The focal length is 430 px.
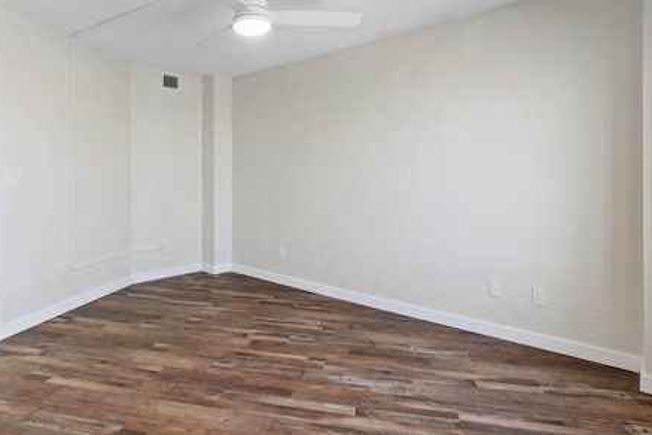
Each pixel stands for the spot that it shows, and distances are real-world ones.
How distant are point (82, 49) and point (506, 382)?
411 centimetres

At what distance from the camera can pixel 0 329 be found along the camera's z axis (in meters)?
2.88

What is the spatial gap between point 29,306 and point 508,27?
161 inches

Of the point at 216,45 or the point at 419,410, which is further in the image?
the point at 216,45

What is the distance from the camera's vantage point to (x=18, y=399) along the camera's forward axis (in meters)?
2.13

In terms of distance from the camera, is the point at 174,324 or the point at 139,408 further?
the point at 174,324

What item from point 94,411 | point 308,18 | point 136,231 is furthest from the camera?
point 136,231

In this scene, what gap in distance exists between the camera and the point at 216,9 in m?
2.92

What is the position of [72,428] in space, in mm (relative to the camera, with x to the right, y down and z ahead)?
(-1176, 971, 1924)

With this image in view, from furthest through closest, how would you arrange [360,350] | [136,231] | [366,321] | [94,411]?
[136,231], [366,321], [360,350], [94,411]

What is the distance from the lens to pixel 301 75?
4.39 meters

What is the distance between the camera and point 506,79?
10.3 feet

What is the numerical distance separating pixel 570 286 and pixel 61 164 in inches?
154

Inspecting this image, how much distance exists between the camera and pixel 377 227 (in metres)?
3.92

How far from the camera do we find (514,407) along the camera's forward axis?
7.65 feet

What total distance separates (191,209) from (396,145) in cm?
265

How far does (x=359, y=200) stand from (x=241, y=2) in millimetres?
2203

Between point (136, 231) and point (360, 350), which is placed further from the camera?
point (136, 231)

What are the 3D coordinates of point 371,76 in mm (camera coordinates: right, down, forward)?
(389, -1260, 3860)

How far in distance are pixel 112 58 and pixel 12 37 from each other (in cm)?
121

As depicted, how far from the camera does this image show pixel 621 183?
2749 millimetres

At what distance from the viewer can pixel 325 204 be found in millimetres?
4295

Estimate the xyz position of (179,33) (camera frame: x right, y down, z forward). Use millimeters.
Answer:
(-1219, -1525, 3400)
